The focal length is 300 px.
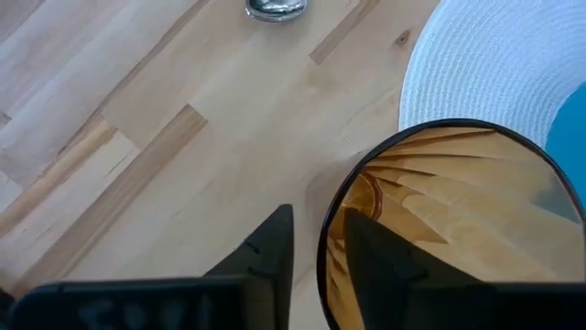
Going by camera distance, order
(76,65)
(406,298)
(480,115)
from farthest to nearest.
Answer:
(480,115)
(76,65)
(406,298)

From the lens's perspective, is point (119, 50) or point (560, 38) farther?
point (560, 38)

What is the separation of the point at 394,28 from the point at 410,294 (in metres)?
0.24

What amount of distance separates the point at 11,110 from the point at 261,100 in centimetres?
19.2

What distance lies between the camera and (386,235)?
8.1cm

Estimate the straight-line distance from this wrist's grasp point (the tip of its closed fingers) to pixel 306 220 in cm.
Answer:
13.8

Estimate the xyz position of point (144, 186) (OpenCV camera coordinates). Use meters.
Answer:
(-0.120, 0.015, 0.235)

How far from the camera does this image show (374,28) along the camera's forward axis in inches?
9.73

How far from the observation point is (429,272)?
0.202 feet

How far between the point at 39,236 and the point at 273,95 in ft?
0.70

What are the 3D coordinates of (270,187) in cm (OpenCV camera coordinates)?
(-2.0, 1.6, 24.3)

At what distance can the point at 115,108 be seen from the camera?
0.23 meters

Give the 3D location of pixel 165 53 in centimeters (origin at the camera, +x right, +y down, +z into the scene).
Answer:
(-10.4, -9.1, 23.4)

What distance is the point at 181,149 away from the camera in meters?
0.24

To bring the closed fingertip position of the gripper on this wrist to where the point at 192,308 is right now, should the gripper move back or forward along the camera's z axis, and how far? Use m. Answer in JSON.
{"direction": "back", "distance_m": 0.073}

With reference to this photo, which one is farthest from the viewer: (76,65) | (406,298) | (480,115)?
(480,115)

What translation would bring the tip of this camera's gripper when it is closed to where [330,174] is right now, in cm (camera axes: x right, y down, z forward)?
(1.9, -1.3, 13.7)

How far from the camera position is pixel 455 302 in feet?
0.15

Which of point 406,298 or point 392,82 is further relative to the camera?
point 392,82

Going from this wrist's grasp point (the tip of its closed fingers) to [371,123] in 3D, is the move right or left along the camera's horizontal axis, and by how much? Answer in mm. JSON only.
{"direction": "right", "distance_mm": 53}

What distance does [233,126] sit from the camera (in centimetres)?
23.9

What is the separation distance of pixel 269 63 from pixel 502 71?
0.20 metres

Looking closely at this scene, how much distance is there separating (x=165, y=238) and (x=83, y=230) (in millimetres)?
63

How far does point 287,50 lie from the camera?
0.793 feet

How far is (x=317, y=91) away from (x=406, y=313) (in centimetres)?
20.6

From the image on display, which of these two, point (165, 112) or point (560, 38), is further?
point (560, 38)

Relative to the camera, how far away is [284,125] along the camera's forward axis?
0.24 meters
